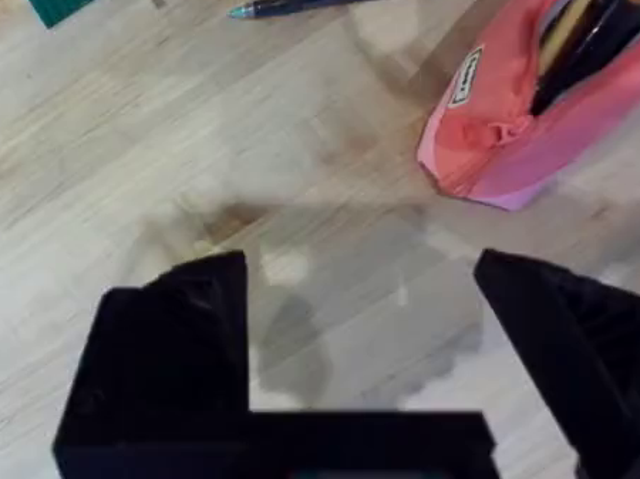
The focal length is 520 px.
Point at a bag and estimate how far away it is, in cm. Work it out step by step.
Location: (563, 103)
Endpoints: (505, 4), (612, 124)
Span in pixels = sqrt((612 - 505)^2 + (124 - 4)^2) = 161 px
Actual span ≈ 9.1 cm
Depth = focal length * actual span / span in pixels = 520 * 9.1 / 161 = 29.4 cm
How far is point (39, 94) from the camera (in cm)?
37.8
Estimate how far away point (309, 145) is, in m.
0.365
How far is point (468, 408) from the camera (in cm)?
34.7
